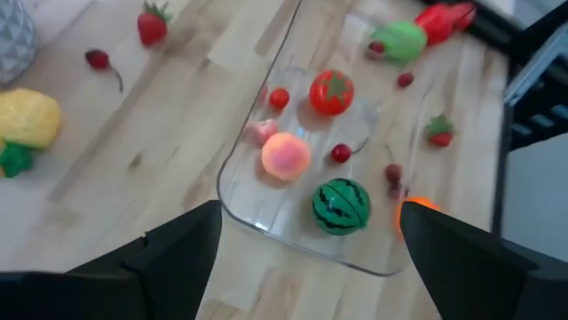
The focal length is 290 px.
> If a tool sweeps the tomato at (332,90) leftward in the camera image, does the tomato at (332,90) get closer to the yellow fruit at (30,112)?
yes
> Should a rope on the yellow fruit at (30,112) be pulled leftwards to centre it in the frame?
no
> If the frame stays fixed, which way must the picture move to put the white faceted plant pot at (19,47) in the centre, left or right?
right
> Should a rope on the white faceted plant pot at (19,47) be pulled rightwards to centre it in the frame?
yes
